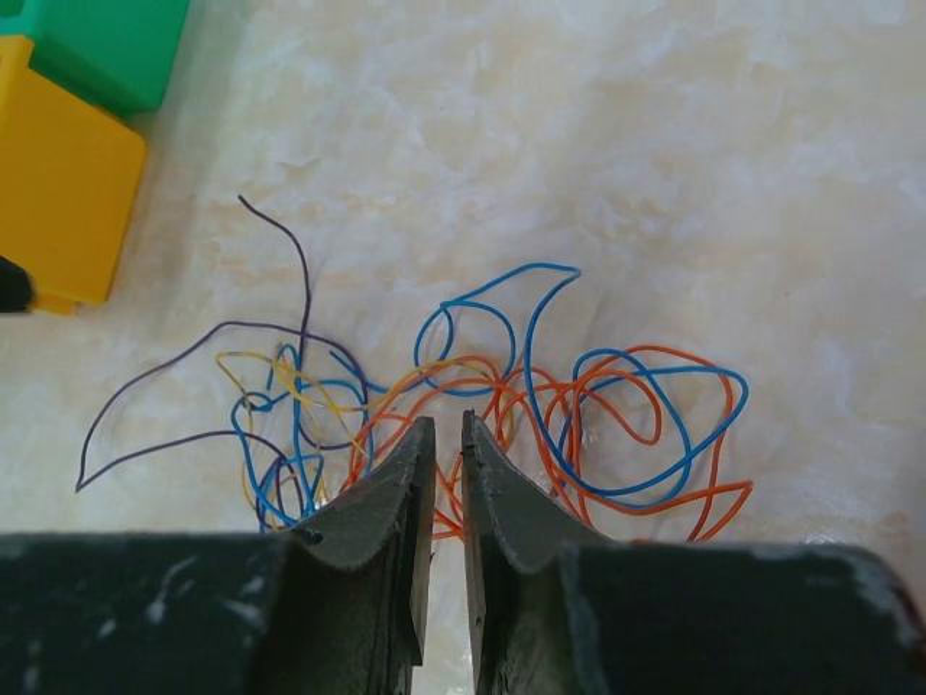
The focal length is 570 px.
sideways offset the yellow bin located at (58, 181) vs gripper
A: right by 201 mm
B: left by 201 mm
B
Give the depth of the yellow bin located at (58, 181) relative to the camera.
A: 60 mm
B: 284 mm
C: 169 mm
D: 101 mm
B
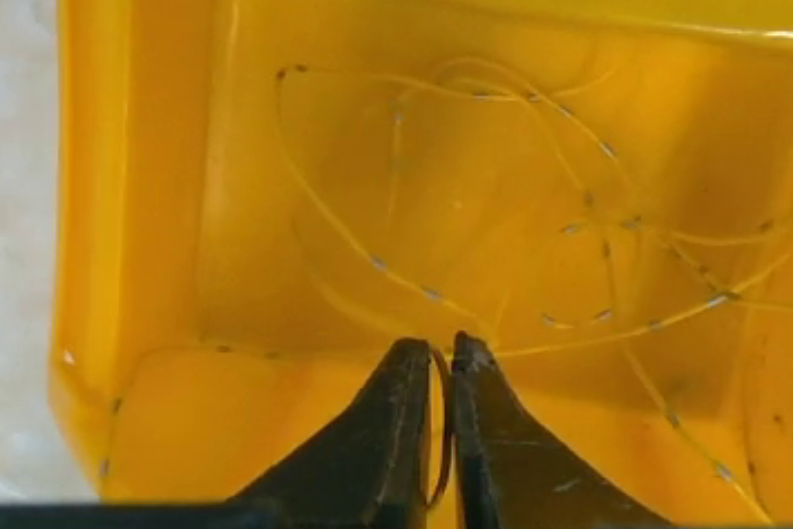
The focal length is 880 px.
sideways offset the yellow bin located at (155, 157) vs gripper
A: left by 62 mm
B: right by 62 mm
A
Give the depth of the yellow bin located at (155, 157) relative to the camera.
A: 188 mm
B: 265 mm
A
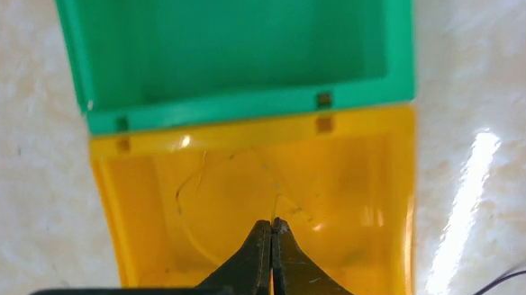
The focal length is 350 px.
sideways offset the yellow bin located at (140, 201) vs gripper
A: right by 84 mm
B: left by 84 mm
B
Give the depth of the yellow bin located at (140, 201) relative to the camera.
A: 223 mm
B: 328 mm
A
